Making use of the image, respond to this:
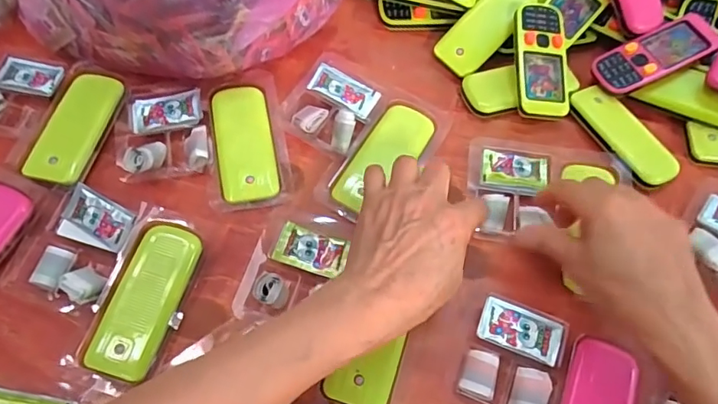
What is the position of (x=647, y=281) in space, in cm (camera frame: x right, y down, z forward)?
(15.6, 4.3, 27.0)

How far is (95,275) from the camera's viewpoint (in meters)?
0.350

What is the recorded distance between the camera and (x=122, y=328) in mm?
335

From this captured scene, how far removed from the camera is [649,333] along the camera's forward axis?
26.3 centimetres

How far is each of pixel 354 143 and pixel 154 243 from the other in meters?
0.170

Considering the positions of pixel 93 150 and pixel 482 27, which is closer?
pixel 93 150

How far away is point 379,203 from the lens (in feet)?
1.050

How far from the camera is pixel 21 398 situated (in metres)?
0.304

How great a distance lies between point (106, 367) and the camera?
1.064 ft

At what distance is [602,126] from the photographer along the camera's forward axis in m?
0.432

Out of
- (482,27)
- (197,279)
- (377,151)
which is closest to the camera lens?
(197,279)

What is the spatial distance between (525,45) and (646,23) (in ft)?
0.383

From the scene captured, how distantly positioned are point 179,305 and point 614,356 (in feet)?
0.985

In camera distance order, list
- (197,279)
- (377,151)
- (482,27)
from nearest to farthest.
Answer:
1. (197,279)
2. (377,151)
3. (482,27)

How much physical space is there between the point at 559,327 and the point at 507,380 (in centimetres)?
5.3

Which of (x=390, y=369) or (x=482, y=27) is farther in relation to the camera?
(x=482, y=27)

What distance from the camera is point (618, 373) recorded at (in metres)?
0.334

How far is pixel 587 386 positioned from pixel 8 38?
0.555 metres

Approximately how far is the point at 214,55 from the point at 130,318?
0.206m

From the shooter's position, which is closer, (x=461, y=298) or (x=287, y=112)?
(x=461, y=298)

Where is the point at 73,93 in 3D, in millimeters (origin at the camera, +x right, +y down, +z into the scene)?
(-236, -90, 412)

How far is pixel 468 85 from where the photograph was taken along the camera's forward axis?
445 mm

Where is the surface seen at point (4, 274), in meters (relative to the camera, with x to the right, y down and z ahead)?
(-0.250, 0.051, 0.352)
